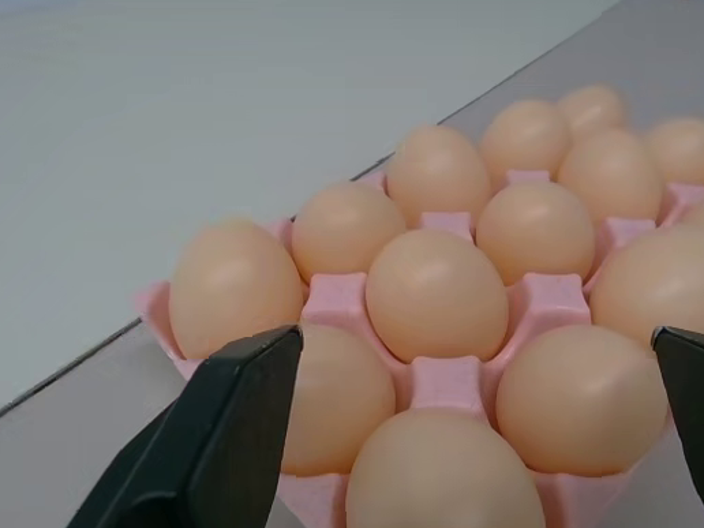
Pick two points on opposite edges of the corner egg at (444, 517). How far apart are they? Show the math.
Real size ≈ 4.0 cm
Edge pixels: (347, 517), (543, 517)
Size in pixels = 543 - 347 = 196 px
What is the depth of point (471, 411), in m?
0.132
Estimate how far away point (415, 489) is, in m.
0.103
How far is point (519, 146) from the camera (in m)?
0.212
